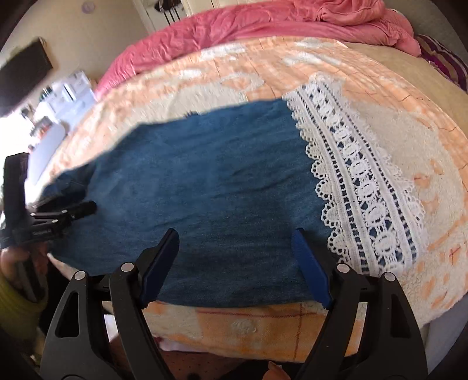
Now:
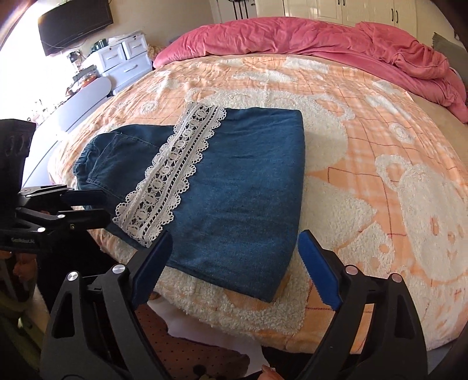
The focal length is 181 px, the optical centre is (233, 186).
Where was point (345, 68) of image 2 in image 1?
[262, 40]
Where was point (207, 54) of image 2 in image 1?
[137, 73]
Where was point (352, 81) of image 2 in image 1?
[271, 50]
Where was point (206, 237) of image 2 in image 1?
[108, 251]
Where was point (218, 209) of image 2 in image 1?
[114, 224]
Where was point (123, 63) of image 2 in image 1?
[71, 105]
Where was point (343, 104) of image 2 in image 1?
[252, 75]
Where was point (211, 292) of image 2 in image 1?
hidden
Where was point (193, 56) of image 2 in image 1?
[126, 79]
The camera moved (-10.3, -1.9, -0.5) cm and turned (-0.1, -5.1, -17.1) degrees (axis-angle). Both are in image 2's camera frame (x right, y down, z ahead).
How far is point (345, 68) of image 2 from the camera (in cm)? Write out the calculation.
Same point in image 1: (262, 40)
Lens distortion: too large to triangulate
Depth: about 39.0 cm
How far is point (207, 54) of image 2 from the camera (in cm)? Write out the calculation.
Same point in image 1: (137, 73)
Lens distortion: too large to triangulate
Depth: about 72.0 cm
